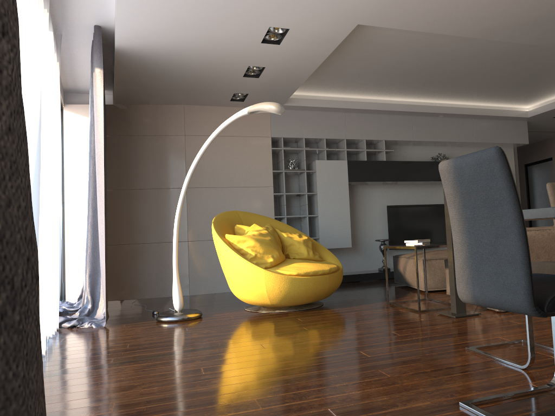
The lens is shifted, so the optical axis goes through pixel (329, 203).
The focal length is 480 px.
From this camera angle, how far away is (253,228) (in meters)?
4.82

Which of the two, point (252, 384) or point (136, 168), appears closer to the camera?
point (252, 384)

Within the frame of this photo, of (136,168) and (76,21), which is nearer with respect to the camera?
(76,21)

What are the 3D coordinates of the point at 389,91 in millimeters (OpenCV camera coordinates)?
(855, -1593, 6779)

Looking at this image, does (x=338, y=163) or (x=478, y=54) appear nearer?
(x=478, y=54)

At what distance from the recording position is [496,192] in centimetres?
161

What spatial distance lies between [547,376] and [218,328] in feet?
8.05

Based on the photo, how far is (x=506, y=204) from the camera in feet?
5.19

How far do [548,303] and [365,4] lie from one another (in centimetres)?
296

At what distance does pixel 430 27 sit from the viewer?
4259mm

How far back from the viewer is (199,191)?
627cm

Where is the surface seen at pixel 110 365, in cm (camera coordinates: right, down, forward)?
(-128, 94, 277)

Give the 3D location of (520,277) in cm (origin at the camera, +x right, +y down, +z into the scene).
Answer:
(62, 24, 156)

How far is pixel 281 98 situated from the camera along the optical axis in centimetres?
624

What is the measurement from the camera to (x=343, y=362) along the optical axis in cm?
259

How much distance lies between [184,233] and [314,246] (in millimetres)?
1875

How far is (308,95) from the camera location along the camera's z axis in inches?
268

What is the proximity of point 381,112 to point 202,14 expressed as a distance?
12.6ft

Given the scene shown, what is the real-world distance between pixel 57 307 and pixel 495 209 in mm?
3814

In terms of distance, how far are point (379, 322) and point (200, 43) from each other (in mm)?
2931

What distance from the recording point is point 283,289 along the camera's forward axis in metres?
4.16

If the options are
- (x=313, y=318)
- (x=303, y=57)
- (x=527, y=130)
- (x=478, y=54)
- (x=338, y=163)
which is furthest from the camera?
(x=527, y=130)

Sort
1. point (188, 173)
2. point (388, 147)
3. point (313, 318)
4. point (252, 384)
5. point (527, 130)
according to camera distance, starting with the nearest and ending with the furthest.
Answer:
point (252, 384) → point (313, 318) → point (188, 173) → point (388, 147) → point (527, 130)
